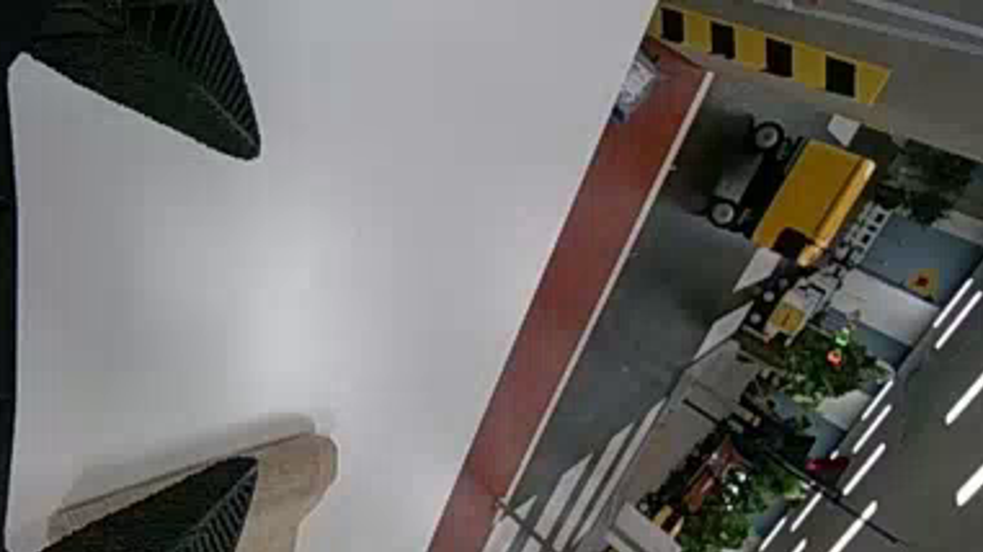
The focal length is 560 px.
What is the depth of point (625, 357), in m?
4.035
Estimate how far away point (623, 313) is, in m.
3.504
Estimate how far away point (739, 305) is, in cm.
634.3
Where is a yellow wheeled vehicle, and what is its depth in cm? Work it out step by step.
Position in the image: (790, 187)
Edges: (762, 246), (812, 141)
Apparent size = √((812 - 762)² + (246 - 141)²) = 116 px
Real size ≈ 69.6 cm
Depth = focal length · real size / apparent size = 560 · 69.6 / 116 = 336.0 cm
